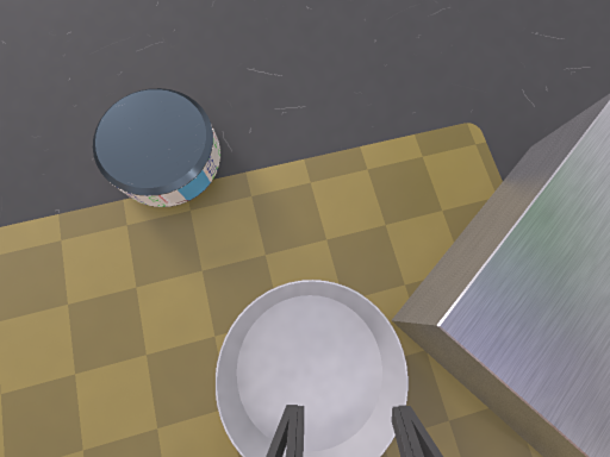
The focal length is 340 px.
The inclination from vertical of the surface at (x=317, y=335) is 90 degrees.
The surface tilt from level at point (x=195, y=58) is 0 degrees.
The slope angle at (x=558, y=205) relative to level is 0 degrees.
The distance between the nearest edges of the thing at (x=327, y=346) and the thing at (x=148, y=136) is 0.094 m.
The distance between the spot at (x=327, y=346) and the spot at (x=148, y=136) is 0.196 m.
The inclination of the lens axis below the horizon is 76 degrees.
